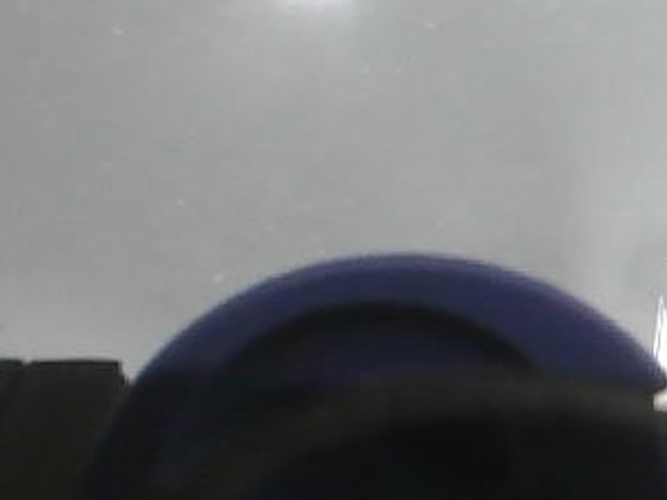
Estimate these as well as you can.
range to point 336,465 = 98 millimetres
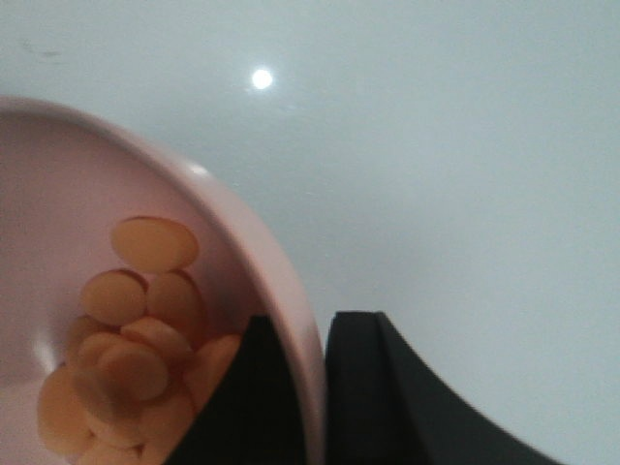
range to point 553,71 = 298 millimetres
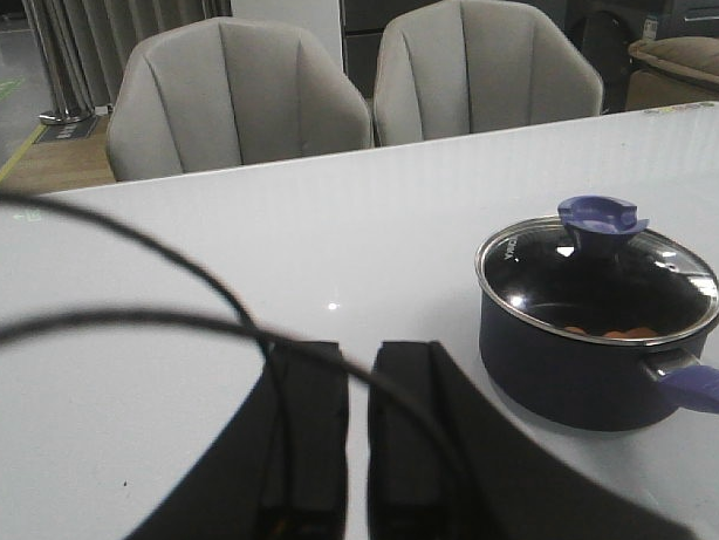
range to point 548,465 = 82 millimetres
